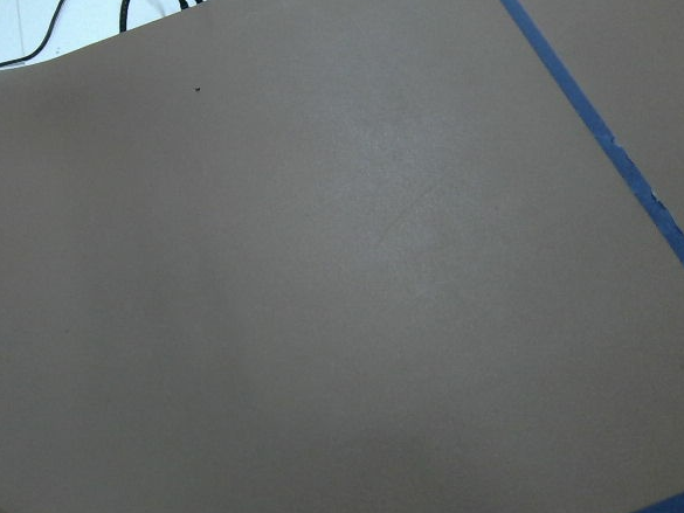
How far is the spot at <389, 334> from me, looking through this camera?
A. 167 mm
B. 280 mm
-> B
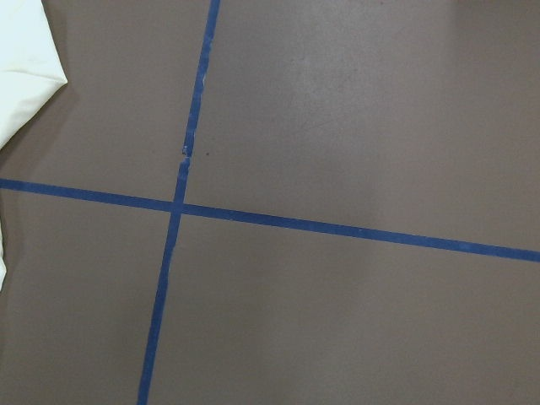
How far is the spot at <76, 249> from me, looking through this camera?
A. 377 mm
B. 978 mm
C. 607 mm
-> A
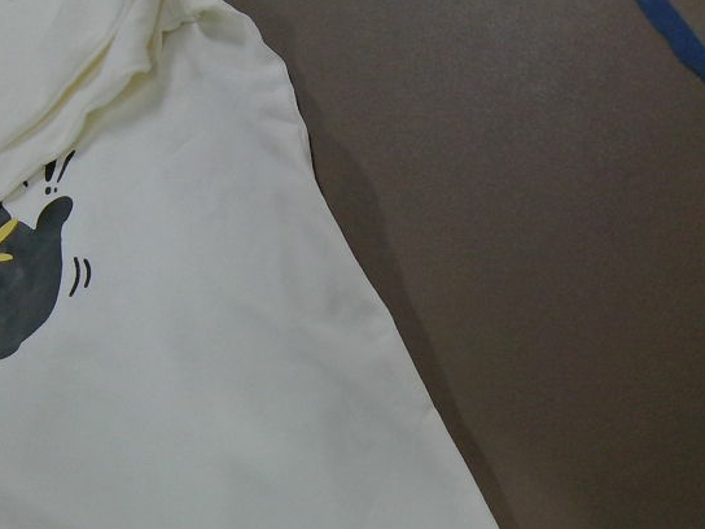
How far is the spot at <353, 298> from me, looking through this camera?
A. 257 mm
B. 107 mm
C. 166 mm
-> A
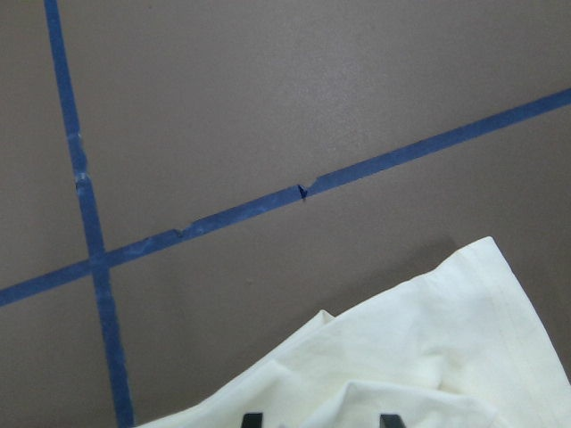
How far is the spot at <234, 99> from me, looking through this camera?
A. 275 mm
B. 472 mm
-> A
